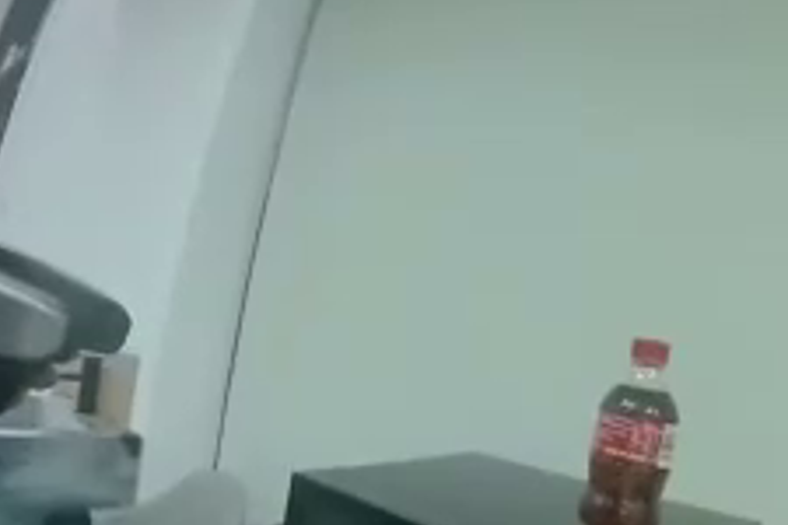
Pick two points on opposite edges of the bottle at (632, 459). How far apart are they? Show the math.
Physical size ≈ 6.1 cm
Edges: (588, 449), (670, 468)
Size in pixels = √((670 − 588)² + (468 − 449)²) = 84 px
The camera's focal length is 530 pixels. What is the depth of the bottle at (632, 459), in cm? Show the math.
Depth = focal length × physical size ÷ size in pixels = 530 × 6.1 ÷ 84 = 38.5 cm
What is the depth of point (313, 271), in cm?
137.3
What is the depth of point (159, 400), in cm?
130.9
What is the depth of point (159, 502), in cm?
116.5
